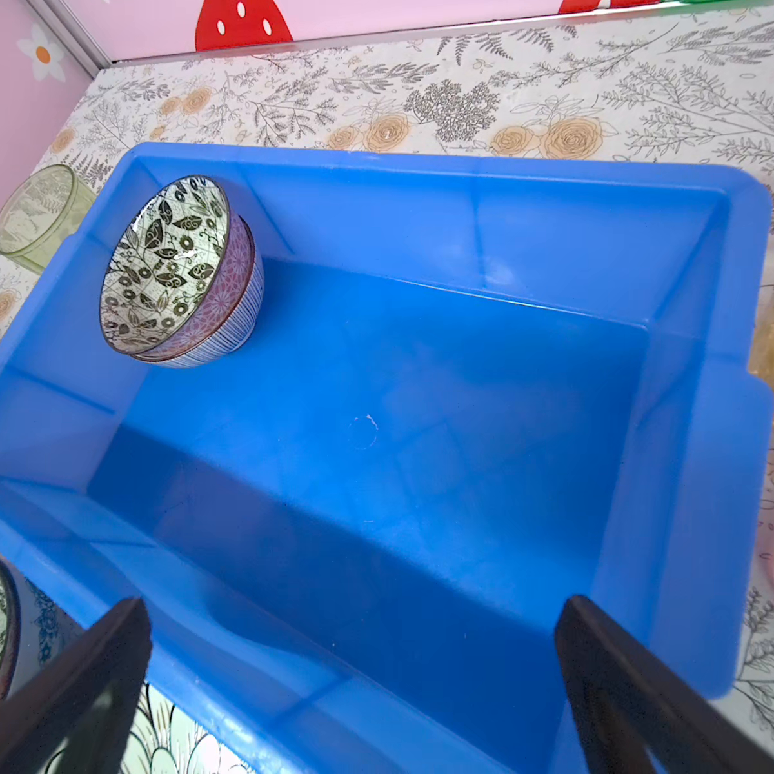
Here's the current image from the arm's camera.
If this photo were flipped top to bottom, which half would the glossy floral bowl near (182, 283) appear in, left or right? Left
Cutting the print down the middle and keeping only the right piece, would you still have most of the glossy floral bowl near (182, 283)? No
